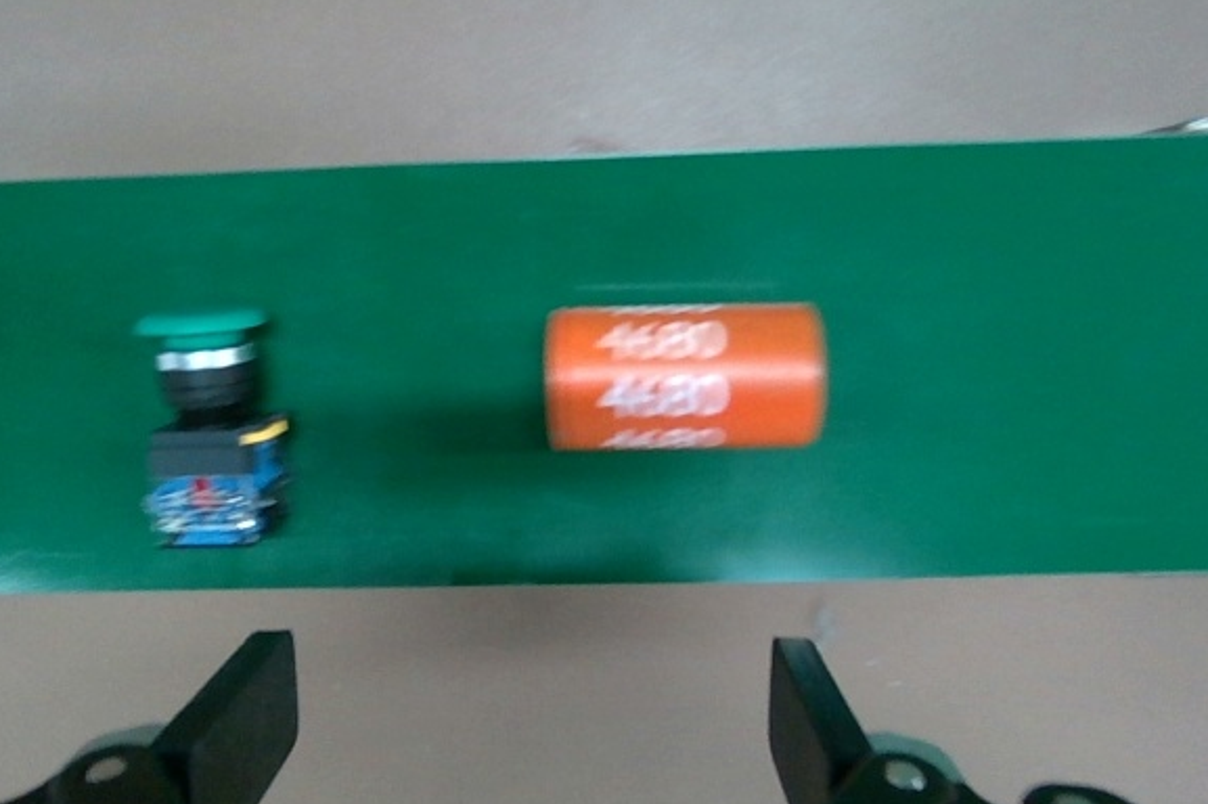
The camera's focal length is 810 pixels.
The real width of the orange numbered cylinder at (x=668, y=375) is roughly 4.2 cm.
